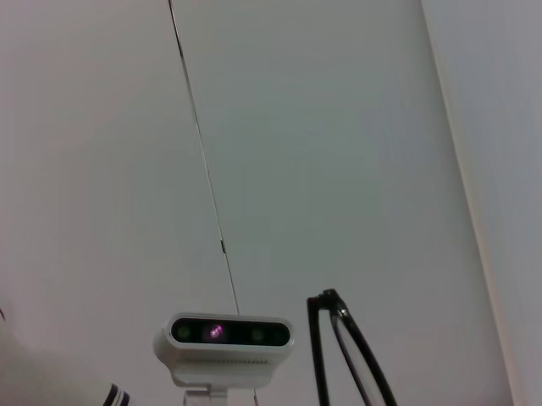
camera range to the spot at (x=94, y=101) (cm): 77
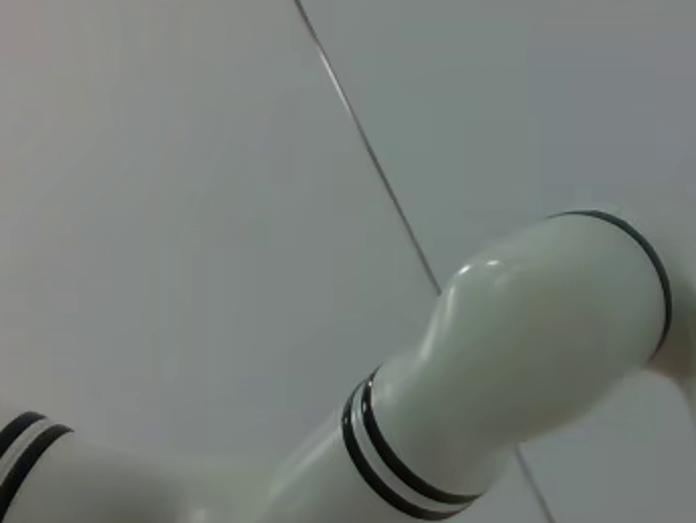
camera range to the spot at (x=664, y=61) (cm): 94
